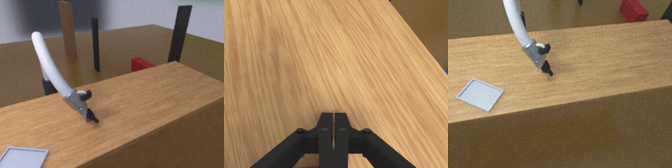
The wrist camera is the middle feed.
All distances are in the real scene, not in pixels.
Distance (the point at (363, 112), the point at (328, 17)): 13.0 cm
camera range to the point at (363, 112): 15.0 cm
farther of the point at (248, 50) and the point at (419, 43): The point at (419, 43)
estimated depth of the point at (445, 114): 17.3 cm
closest between the point at (290, 84) and the point at (328, 17): The point at (290, 84)
distance from the point at (291, 51) to the point at (419, 43): 17.6 cm
depth reading for the point at (291, 51): 16.4 cm
